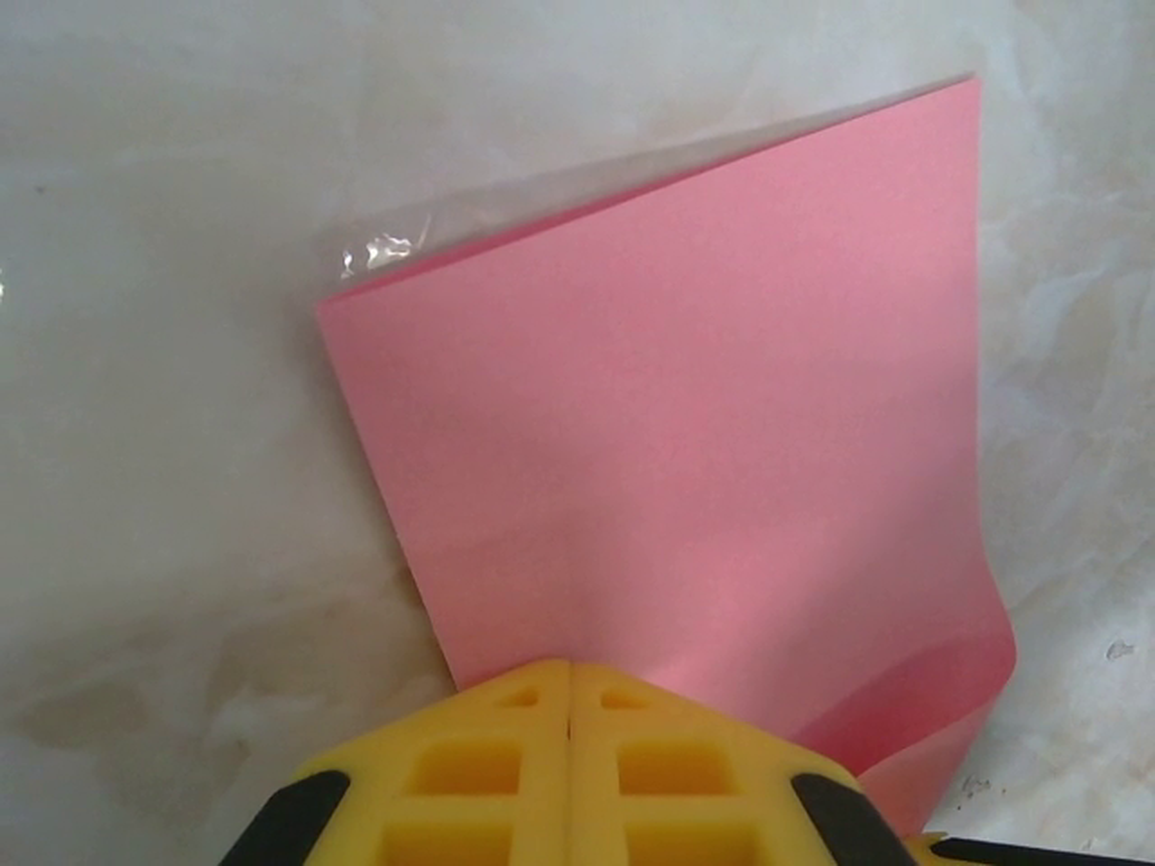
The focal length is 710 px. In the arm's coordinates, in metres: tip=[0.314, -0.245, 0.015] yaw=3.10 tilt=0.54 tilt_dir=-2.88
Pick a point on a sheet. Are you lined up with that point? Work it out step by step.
Sheet: pixel (722, 399)
Going straight down, the gripper lands at: (566, 691)
Gap right in the image ≈ 0.021 m
Gap up in the image ≈ 0.039 m
Image right, in the arm's axes = (cos(yaw), sin(yaw)) = (cos(3.10), sin(3.10)) = (-0.999, 0.042)
Image up, in the arm's axes = (-sin(yaw), cos(yaw)) = (-0.042, -0.999)
Move = gap right × image right + gap up × image up = 0.021 × (-0.999, 0.042) + 0.039 × (-0.042, -0.999) = (-0.023, -0.038) m
Goal = tip + move = (0.314, -0.245) + (-0.023, -0.038) = (0.291, -0.283) m
Length of the move = √((-0.023)² + (-0.038)²) = 0.044 m
Lined up (within 0.02 m)? 0.044 ≥ 0.02, so no
